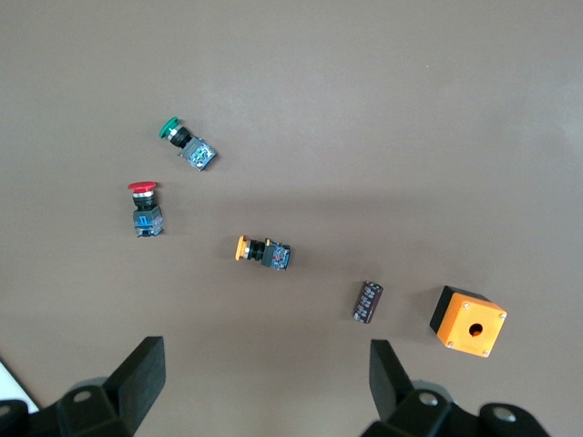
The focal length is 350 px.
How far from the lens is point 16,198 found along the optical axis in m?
0.53

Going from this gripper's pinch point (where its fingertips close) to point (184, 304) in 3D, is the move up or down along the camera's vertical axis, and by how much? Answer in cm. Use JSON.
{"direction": "down", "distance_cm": 7.8}

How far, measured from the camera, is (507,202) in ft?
1.80

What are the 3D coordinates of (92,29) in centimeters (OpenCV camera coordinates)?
(-28.1, -26.6, 48.8)

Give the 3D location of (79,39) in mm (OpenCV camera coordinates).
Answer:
(-300, -253, 490)

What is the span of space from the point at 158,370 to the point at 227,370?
0.50m

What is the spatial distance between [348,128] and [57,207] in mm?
458

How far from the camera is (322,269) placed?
1.853ft

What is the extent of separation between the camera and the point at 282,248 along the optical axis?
0.53 metres

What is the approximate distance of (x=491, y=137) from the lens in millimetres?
527

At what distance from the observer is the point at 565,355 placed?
1.978 feet

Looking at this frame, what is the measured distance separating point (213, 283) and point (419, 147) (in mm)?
383

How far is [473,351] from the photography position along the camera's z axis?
0.53m

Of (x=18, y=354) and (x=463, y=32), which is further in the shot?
(x=18, y=354)

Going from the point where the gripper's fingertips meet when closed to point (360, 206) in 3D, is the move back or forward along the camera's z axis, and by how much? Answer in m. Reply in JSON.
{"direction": "forward", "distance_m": 0.381}

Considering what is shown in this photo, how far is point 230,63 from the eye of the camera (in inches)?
19.69

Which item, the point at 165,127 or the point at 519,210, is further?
the point at 519,210

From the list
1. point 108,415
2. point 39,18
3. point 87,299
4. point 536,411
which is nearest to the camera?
point 108,415

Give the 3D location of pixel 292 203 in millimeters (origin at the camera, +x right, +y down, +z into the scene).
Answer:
(-1, -25, 542)

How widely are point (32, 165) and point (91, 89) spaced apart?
147mm

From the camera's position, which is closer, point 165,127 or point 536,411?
point 165,127

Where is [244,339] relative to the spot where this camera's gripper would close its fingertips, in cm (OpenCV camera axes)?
(-7.1, 13.9, 42.3)

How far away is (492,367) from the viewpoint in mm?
606

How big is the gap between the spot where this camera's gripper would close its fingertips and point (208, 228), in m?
0.41

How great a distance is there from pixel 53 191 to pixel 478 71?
2.161 ft

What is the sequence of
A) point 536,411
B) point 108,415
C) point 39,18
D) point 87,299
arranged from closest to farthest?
point 108,415 → point 39,18 → point 87,299 → point 536,411

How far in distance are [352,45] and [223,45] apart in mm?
183
